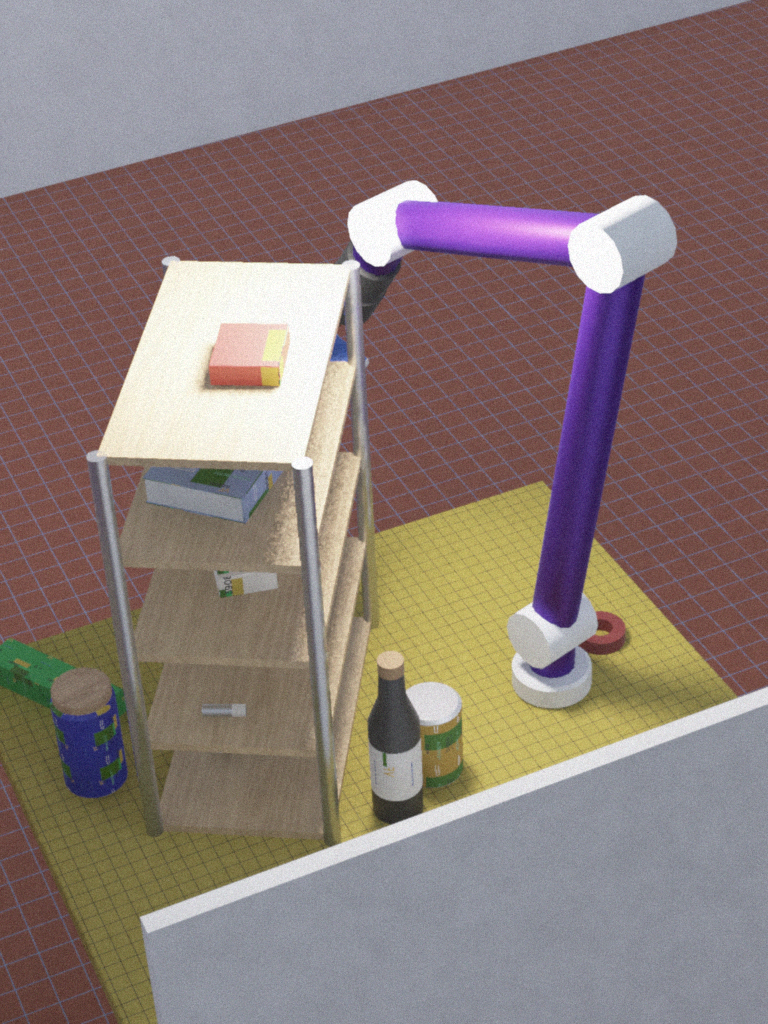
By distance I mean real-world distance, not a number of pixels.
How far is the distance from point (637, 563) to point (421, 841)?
6.760ft

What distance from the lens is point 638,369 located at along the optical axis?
436.0 centimetres

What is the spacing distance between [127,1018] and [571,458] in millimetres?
777

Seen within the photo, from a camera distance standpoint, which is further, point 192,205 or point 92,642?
point 192,205

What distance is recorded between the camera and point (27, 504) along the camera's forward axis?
4.065 m

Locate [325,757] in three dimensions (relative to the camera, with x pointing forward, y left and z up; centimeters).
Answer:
(227.0, 6.5, -27.3)

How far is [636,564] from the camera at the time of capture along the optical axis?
3836 millimetres

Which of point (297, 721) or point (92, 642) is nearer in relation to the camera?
point (297, 721)

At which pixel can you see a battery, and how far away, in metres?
(223, 710), 2.320 metres

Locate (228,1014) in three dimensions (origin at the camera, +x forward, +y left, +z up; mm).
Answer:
(1854, 141, -457)

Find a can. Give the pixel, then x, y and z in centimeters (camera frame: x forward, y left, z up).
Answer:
[439,732], at (236.7, -6.4, -25.6)

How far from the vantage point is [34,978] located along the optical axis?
3.104 m

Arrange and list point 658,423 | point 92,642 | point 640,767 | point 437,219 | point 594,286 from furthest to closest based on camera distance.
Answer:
point 658,423, point 92,642, point 437,219, point 594,286, point 640,767

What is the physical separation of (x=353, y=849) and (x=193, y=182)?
351.2cm

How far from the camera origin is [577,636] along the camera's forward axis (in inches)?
97.79

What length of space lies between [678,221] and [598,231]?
9.419 ft

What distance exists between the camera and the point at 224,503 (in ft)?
7.138

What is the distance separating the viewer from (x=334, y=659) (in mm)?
2400

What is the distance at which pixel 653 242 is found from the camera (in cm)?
207.4
